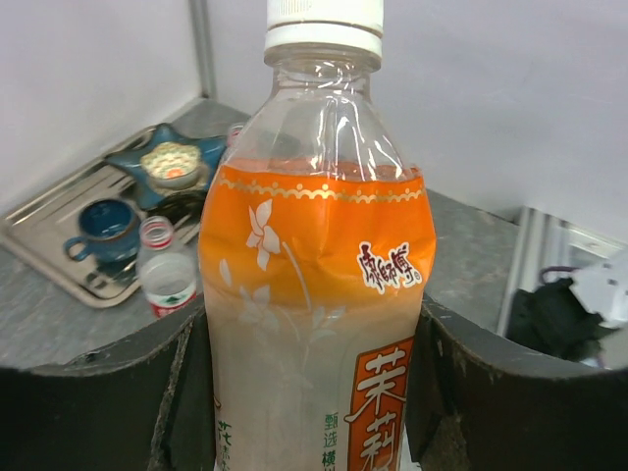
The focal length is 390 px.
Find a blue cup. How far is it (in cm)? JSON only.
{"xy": [108, 223], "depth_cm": 56.7}
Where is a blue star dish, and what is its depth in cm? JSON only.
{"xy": [175, 164], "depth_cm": 64.8}
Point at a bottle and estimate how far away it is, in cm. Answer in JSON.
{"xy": [317, 242], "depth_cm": 8.1}
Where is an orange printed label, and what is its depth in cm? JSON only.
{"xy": [378, 399], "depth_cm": 9.7}
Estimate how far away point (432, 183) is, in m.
0.79
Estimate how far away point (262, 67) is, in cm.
78.8
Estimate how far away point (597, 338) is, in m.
0.42
